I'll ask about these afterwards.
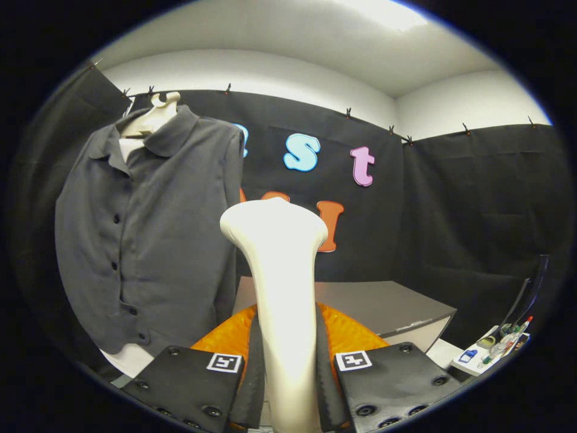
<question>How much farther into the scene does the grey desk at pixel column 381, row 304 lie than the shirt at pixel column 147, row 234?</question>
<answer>It's 164 mm farther away.</answer>
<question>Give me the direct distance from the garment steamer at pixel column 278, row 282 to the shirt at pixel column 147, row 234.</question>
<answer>~286 mm</answer>
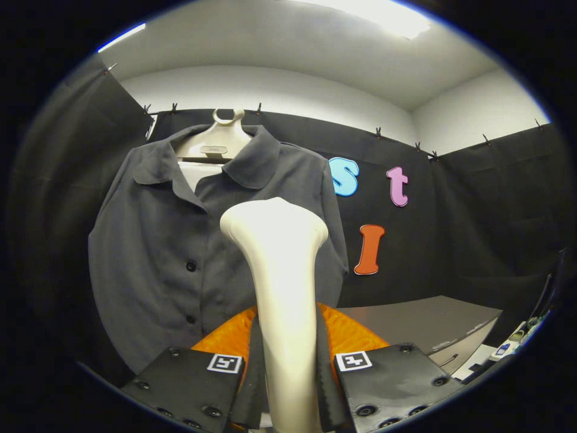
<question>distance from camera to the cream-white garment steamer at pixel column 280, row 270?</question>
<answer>116 mm or so.</answer>
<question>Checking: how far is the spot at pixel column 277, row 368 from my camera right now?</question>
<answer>About 73 mm from the camera.</answer>
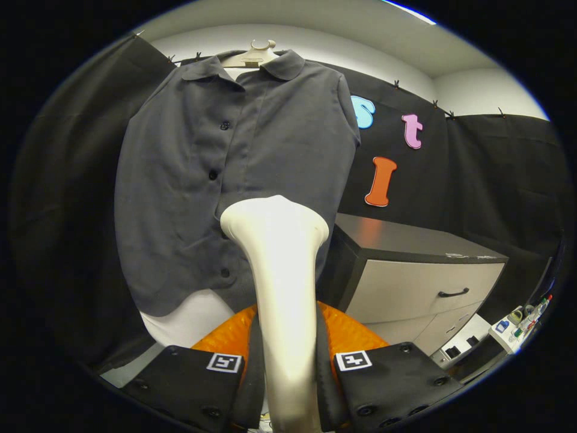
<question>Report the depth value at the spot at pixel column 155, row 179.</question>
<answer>That's 285 mm.</answer>
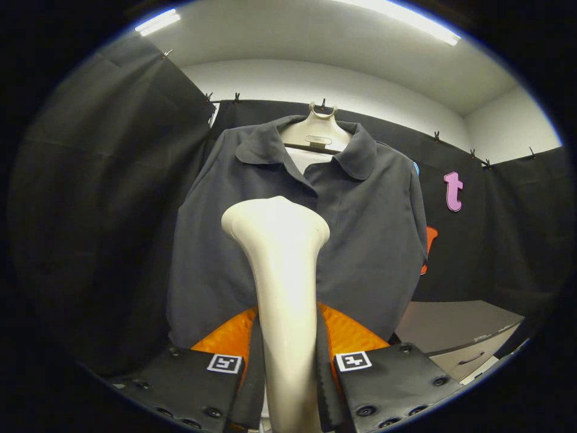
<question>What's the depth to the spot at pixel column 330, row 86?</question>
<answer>I'd say 1642 mm.</answer>
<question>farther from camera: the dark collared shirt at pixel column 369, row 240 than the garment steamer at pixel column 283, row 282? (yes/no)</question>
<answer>Yes</answer>
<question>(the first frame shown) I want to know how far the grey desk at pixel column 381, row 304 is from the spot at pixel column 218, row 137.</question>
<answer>About 596 mm.</answer>
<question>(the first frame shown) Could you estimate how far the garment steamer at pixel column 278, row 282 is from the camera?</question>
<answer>Around 111 mm.</answer>
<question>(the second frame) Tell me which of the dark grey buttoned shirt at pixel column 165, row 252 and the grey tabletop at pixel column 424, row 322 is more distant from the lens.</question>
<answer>The grey tabletop, by depth.</answer>
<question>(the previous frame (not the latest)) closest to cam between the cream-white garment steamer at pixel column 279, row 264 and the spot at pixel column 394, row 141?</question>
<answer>The cream-white garment steamer at pixel column 279, row 264, I think.</answer>
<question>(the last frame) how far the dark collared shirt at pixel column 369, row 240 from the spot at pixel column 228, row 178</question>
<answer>~269 mm</answer>
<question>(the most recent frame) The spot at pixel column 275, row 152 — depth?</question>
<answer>Estimated at 324 mm.</answer>
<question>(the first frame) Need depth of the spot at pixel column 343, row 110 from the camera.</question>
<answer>Looks like 1232 mm.</answer>
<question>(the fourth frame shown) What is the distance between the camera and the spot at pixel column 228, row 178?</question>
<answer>Around 330 mm.</answer>
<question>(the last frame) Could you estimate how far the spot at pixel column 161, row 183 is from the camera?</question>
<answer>783 mm, roughly.</answer>
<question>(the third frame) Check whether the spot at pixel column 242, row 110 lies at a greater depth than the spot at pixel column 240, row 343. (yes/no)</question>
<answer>Yes</answer>
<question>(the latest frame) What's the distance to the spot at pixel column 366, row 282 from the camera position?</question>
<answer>Its depth is about 283 mm.</answer>
